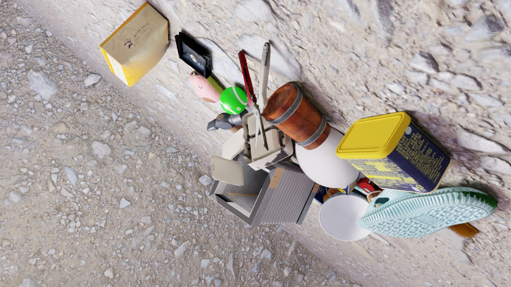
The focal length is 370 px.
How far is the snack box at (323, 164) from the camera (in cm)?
85.0
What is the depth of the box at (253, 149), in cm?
77.7
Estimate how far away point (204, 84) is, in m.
0.916
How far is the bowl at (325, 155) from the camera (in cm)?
75.1
